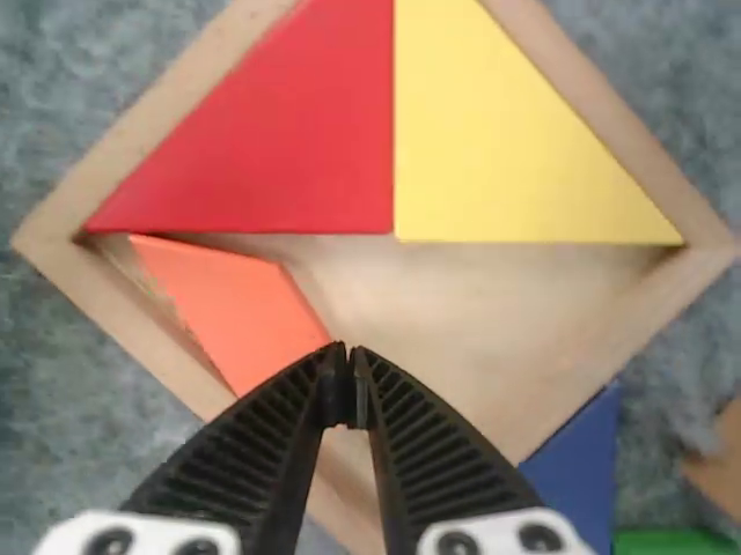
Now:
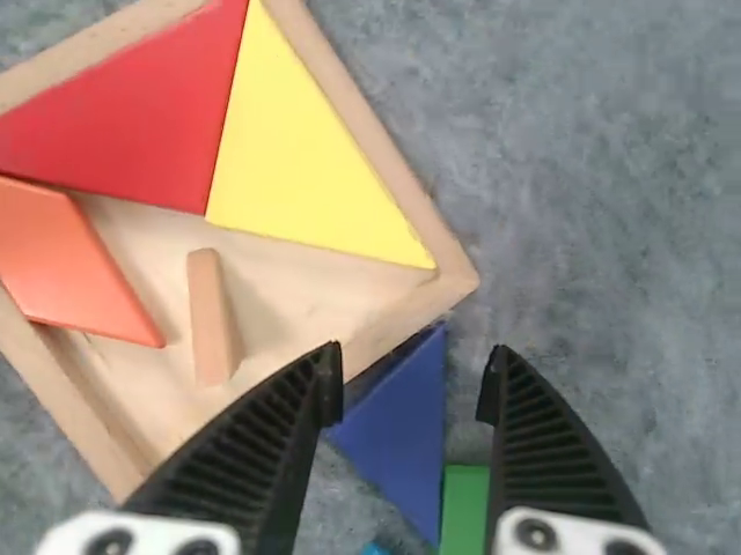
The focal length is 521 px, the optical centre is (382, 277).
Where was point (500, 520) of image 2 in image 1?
on the gripper
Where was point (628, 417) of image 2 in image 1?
out of view
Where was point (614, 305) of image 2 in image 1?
out of view
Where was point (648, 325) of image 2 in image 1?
out of view
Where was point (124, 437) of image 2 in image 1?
hidden
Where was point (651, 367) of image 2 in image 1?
out of view
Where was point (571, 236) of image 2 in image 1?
out of view
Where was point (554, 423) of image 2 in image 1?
on the gripper
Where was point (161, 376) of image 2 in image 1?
hidden
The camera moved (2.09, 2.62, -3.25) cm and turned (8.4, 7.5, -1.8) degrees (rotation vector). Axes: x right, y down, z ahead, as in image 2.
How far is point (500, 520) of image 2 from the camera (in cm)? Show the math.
In image 1: it moves with the camera, so can't triangulate
Depth by eye ~ 7.7 cm
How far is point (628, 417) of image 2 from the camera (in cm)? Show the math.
In image 1: out of view, so can't triangulate
Depth by eye ~ 17.8 cm
